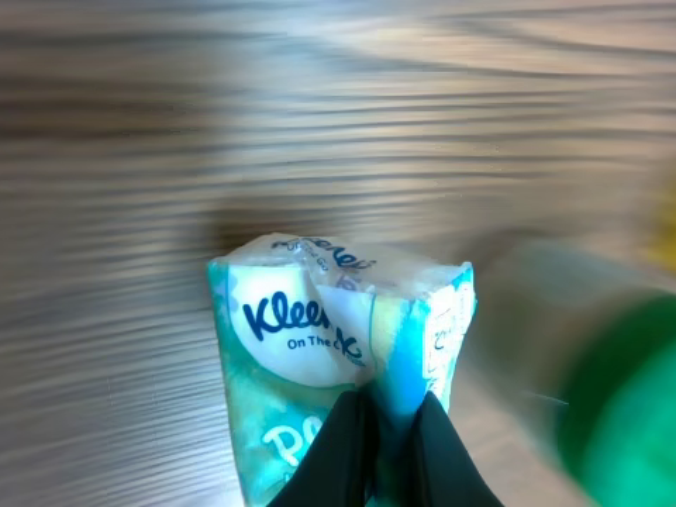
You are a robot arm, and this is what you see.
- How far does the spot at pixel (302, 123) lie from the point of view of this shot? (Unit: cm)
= 14.1
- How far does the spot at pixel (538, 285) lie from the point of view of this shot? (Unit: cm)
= 14.3
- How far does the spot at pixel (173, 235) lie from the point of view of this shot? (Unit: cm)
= 14.2
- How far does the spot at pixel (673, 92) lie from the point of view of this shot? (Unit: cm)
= 17.7
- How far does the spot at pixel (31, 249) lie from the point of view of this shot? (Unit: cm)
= 13.2
